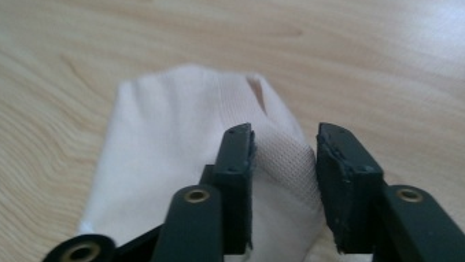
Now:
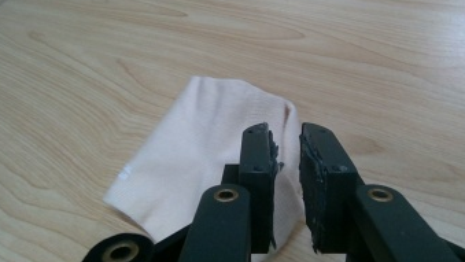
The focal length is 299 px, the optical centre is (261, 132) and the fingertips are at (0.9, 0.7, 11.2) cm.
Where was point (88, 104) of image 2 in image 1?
[21, 117]
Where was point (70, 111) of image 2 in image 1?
out of view
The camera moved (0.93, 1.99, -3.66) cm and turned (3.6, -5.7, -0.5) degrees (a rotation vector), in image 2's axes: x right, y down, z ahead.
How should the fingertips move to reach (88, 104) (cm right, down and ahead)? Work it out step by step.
Match in image 1: (21, 117)
Lens distortion: small
With the camera's turn undone = (21, 117) rotated by (-3.6, 5.7, 0.5) degrees = (67, 134)
Disparity in y = 134 - 104 = 30 px
Pixels from centre = 134 - 132 = 2 px
Depth = (focal length × move down - pixels from centre × move ahead) / disparity = (299 × 1.99 - 2 × (-3.66)) / 30 = (595.01 - (-7.32)) / 30 = 602.33 / 30 = 20.1 cm
Right of the camera = (x - centre x) × depth / focal length = (88 - 261) × 20.1 / 299 = -11.6 cm
Down from the camera = (y - centre y) × depth / focal length = (104 - 132) × 20.1 / 299 = -1.9 cm
Offset = (right, down, depth) - fingertips = (-11.6, -1.9, 20.1) - (0.9, 0.7, 11.2) = (-12.5, -2.6, 8.9) cm
Between the fingers? no
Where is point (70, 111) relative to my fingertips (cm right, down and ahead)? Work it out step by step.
Match in image 1: out of view, so can't triangulate
Depth ≈ 20.1 cm
Right of the camera = (x - centre x) × depth / focal length = (70 - 261) × 20.1 / 299 = -12.8 cm
Down from the camera = (y - centre y) × depth / focal length = (111 - 132) × 20.1 / 299 = -1.4 cm
Offset = (right, down, depth) - fingertips = (-12.8, -1.4, 20.1) - (0.9, 0.7, 11.2) = (-13.7, -2.1, 8.9) cm
Between the fingers? no
